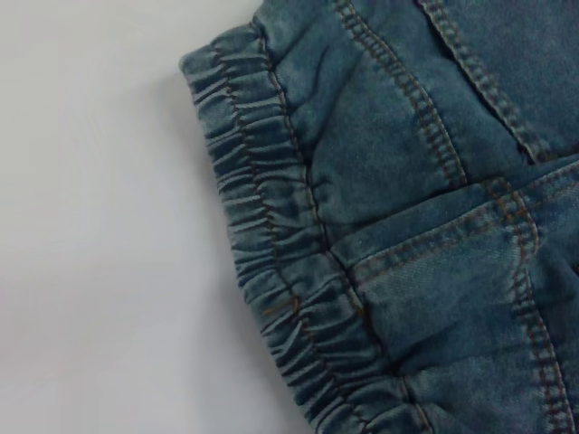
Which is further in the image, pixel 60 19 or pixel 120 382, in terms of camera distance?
pixel 60 19

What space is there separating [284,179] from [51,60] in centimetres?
14.4

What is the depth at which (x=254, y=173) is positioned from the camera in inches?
10.73

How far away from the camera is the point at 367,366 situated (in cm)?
24.9

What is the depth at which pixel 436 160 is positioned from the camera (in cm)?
27.3

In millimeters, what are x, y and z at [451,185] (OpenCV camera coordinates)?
(82, -16, 270)

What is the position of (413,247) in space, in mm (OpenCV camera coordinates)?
(60, 13, 254)

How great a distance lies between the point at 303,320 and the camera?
0.252 metres

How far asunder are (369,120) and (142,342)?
15.4 cm

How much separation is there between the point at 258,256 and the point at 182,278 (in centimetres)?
3.9

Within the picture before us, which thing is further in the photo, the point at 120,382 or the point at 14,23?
the point at 14,23

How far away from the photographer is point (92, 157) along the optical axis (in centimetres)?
28.3

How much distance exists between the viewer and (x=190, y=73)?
10.82 inches

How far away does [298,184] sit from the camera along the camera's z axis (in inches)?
10.64

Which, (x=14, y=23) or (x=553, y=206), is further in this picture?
(x=14, y=23)

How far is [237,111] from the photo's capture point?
27.5 cm

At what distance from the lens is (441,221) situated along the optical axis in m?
0.255

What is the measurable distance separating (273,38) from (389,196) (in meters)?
0.100

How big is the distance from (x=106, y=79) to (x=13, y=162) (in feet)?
0.210

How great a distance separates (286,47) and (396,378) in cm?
17.1

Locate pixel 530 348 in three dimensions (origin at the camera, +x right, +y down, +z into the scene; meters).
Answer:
(0.114, 0.060, 0.258)
